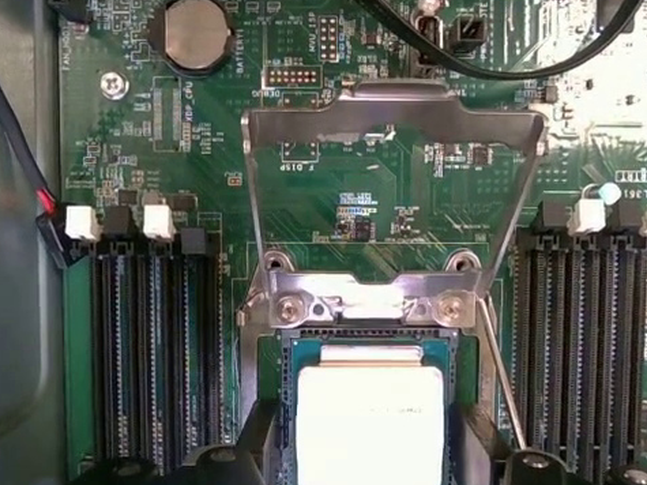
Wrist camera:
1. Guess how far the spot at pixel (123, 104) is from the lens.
Around 0.160 m.
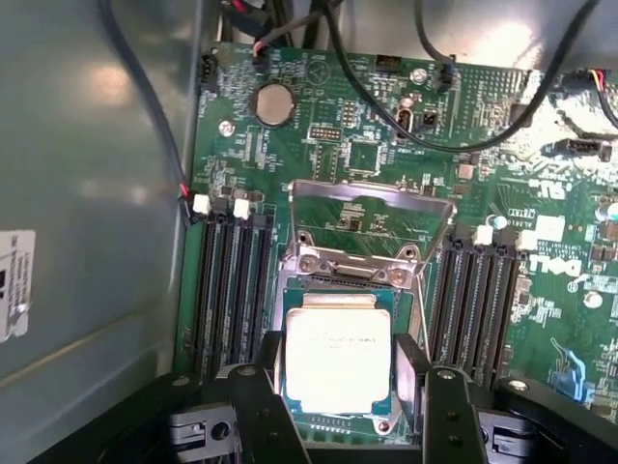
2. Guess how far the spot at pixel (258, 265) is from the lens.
Around 0.200 m.
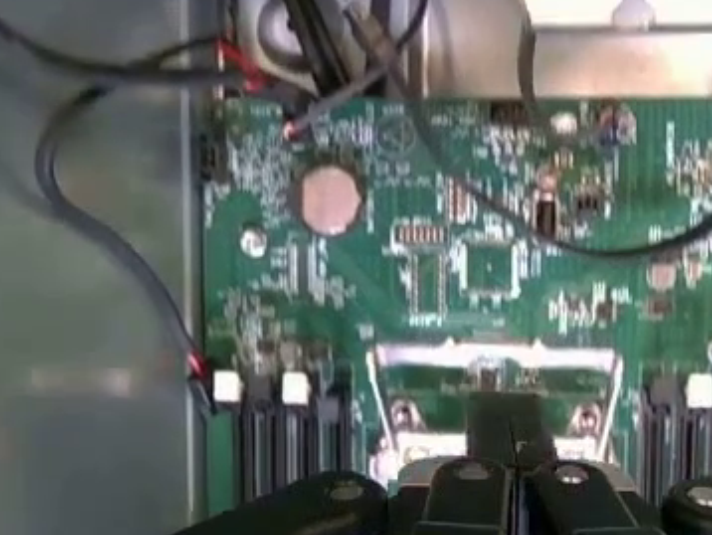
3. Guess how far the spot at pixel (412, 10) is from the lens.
Around 0.245 m.
